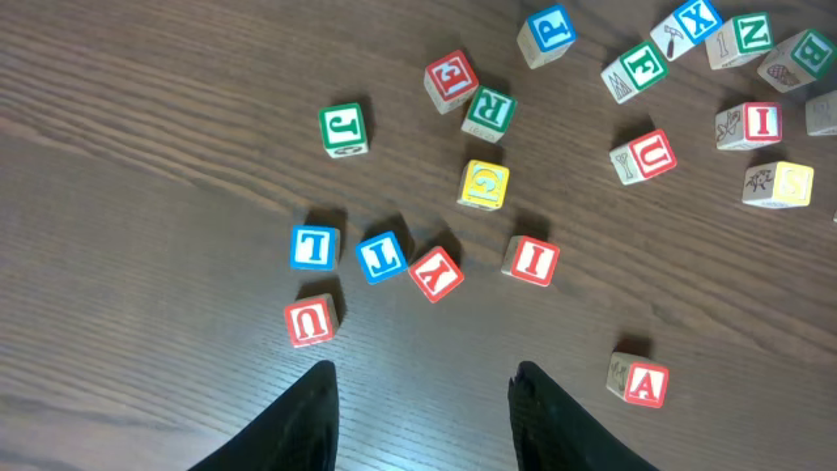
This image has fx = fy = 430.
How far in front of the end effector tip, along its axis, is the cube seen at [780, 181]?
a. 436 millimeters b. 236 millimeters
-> b. 236 millimeters
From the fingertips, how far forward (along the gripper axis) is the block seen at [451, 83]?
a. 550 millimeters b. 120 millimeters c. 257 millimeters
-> c. 257 millimeters
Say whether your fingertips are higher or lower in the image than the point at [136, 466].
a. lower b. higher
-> b. higher
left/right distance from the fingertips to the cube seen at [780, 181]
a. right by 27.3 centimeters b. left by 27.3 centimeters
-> a. right by 27.3 centimeters
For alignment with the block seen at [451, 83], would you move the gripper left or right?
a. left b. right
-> b. right
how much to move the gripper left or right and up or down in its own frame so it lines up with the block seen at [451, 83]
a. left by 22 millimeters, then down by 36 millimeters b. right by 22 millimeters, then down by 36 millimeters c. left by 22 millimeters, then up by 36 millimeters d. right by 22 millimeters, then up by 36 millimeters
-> d. right by 22 millimeters, then up by 36 millimeters
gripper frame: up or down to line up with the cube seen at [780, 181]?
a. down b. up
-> a. down
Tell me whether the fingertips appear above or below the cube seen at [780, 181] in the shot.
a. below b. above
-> a. below
